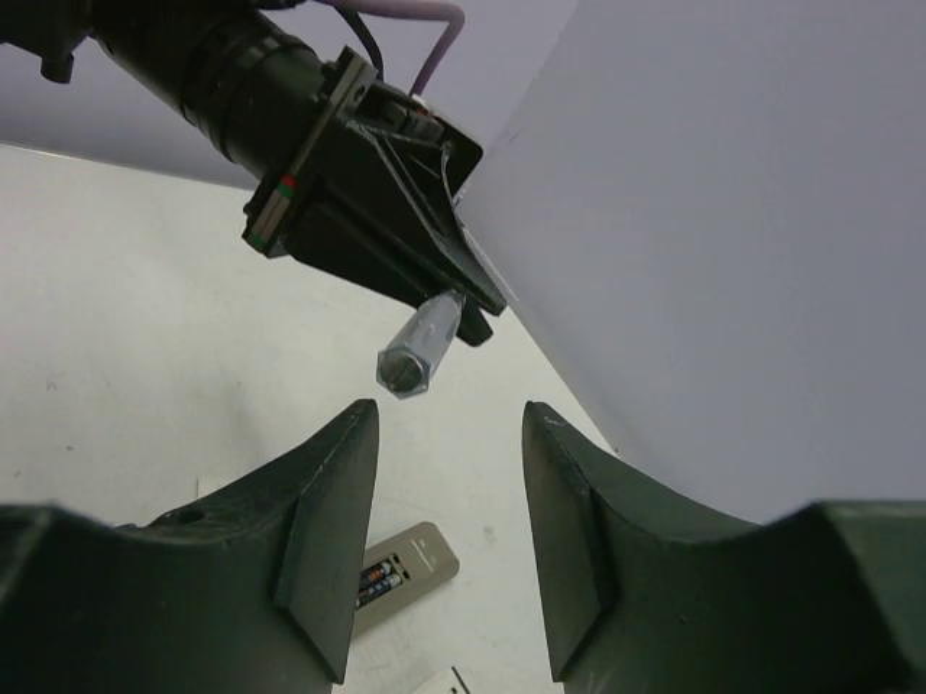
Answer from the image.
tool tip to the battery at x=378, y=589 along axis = 1.6 inches
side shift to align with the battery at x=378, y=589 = Left 2.1 inches
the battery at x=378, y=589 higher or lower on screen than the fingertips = Lower
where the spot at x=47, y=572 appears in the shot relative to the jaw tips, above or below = Below
